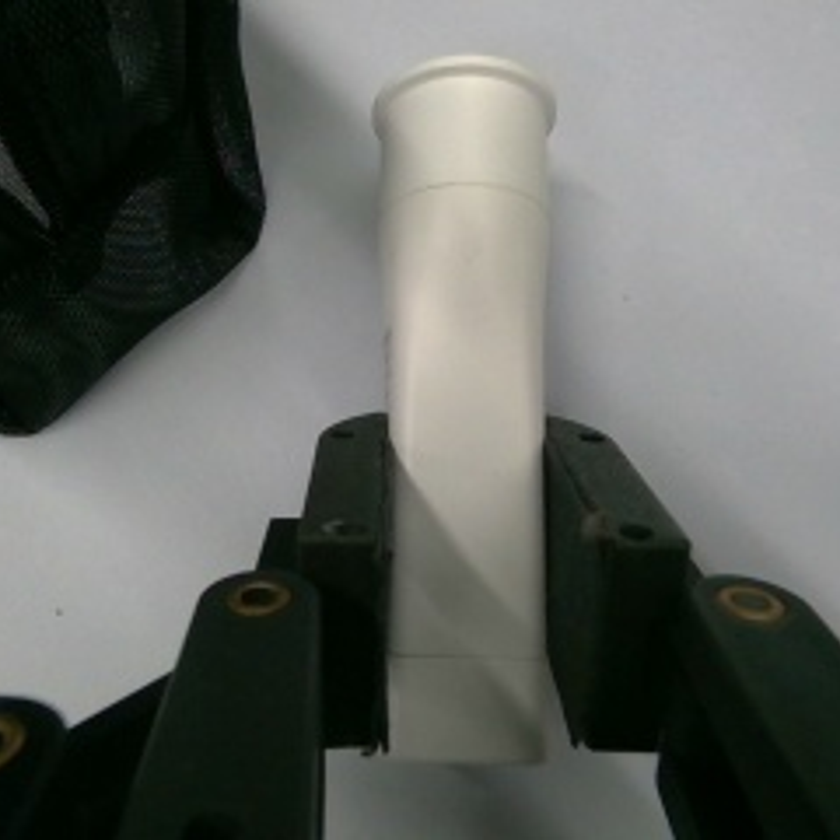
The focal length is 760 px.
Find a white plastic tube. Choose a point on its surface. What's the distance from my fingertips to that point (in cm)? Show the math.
Where the fingertips would meet: at (444, 463), depth ~ 11.2 cm
White plastic tube: at (463, 113), depth ~ 8.6 cm
Forward = object depth - fingertip depth = 8.6 - 11.2 = -2.6 cm
Right of the fingertips ~ 0.0 cm
Down from the fingertips ~ -4.1 cm
Straight-line distance = sqrt(forward**2 + right**2 + down**2) = sqrt((-2.6)**2 + 0.0**2 + (-4.1)**2) = 4.9 cm
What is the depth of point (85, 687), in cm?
10.8
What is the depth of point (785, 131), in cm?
12.8
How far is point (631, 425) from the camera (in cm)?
11.6
